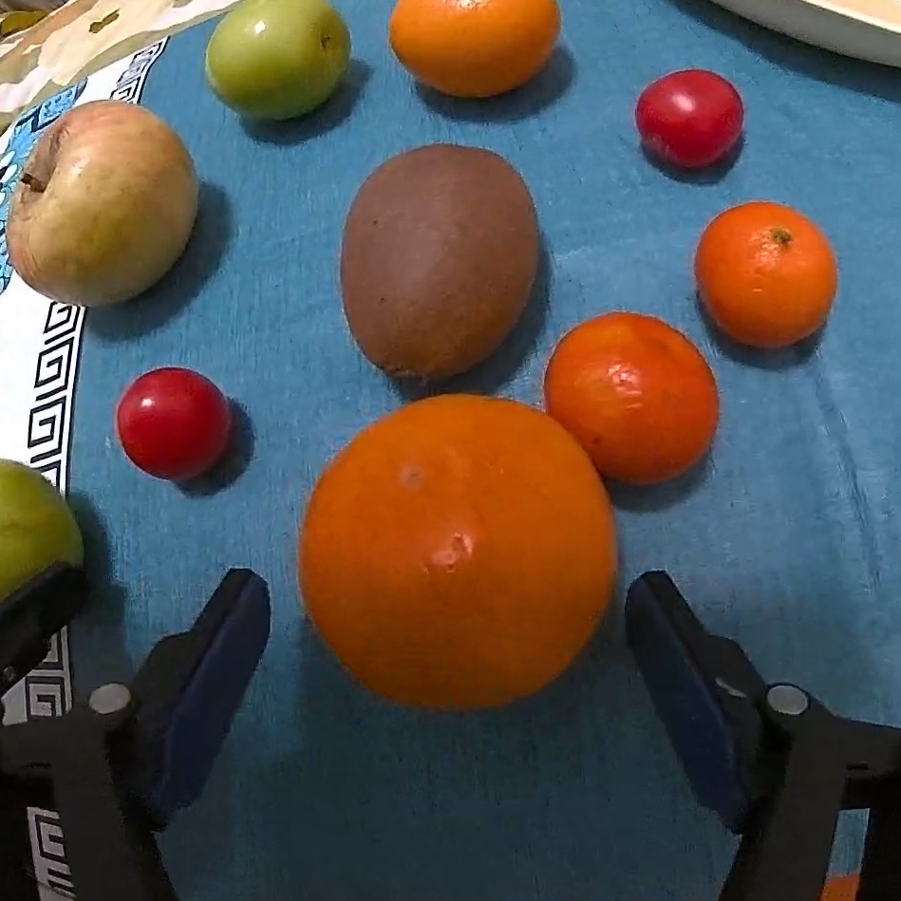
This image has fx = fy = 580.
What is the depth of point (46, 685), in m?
0.146
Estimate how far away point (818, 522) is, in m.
0.117
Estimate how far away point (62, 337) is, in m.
0.191
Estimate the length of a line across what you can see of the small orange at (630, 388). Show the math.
Physical span: about 3.7 cm
Opposite edges: (575, 326), (695, 462)
Span in pixels = sqrt((695 - 575)^2 + (462 - 326)^2) = 181 px
